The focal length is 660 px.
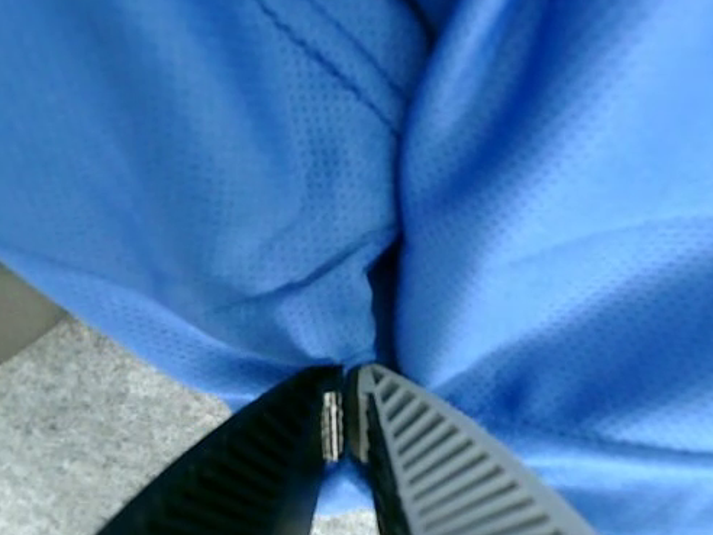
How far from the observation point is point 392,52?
4.28 inches

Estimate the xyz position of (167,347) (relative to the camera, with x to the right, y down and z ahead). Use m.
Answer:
(-0.038, 0.016, 0.133)

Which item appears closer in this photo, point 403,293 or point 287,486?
point 287,486

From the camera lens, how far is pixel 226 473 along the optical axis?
9.5cm

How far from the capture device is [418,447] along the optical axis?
0.102m

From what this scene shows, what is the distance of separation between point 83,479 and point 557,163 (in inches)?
5.26

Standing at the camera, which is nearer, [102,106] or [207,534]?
[207,534]

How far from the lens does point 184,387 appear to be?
148 mm

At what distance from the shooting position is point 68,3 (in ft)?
0.336

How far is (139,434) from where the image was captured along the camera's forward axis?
0.155 m

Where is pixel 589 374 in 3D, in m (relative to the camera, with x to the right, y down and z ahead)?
(0.048, 0.022, 0.136)

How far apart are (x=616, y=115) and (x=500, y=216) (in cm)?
2.4

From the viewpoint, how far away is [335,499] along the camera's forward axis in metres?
0.139

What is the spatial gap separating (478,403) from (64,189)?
0.302ft

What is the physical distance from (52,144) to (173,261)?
1.13 inches

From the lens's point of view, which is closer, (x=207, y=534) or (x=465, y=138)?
(x=207, y=534)

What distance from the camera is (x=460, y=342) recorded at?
129 millimetres

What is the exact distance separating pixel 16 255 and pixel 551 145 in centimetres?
9.9

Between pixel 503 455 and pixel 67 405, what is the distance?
0.337 feet

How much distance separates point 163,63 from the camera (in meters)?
0.106

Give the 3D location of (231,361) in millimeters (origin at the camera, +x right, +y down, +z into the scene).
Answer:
(-25, 19, 133)
